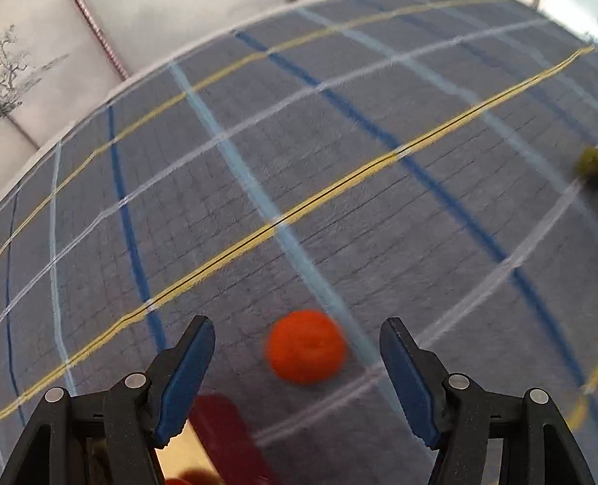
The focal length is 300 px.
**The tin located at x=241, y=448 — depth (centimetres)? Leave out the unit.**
12

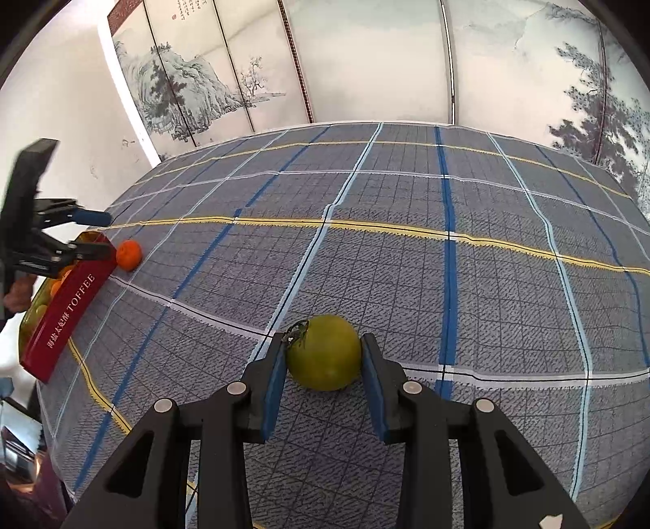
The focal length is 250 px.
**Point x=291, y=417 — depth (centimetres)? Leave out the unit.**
11

